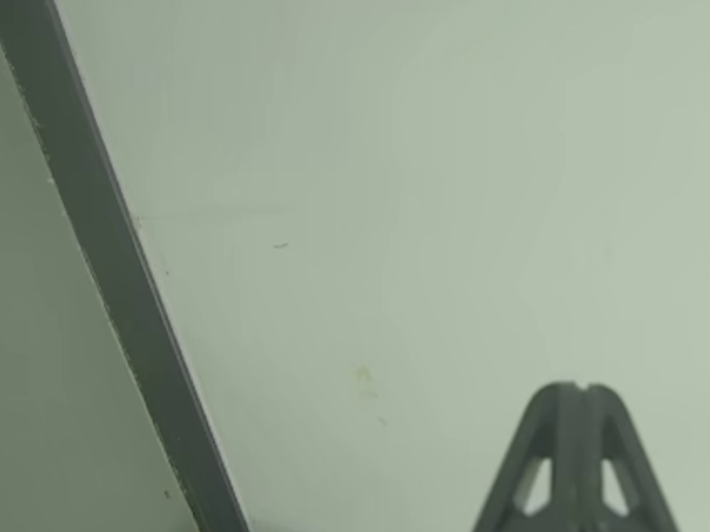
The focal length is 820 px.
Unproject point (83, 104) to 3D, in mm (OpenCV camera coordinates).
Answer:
(-192, -114, 684)

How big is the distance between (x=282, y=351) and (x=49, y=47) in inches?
10.78

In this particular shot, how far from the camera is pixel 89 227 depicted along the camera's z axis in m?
0.723

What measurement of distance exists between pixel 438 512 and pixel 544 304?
0.230 metres

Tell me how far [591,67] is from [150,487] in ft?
1.849

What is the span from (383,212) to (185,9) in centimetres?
18.9

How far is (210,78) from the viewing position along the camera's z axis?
2.109 ft

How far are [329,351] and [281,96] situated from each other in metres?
0.202

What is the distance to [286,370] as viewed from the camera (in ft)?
2.355

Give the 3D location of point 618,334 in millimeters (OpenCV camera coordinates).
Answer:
(202, 51, 611)

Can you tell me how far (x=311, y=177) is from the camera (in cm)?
64.7

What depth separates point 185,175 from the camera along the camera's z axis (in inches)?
26.73

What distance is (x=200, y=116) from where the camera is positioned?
2.157ft

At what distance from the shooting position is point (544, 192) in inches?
23.32

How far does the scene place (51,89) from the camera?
0.688 metres

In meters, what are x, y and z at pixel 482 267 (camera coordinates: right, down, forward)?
(0.097, 0.001, 0.628)

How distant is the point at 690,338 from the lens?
590 millimetres
